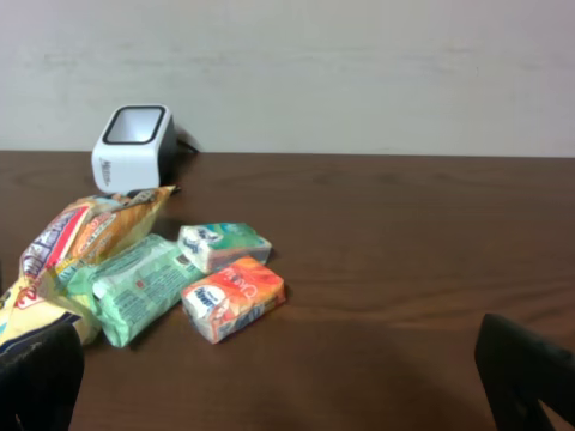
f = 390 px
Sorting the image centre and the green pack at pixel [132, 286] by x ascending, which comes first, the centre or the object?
The object.
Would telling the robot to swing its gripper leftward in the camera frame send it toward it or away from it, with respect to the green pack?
Toward it.
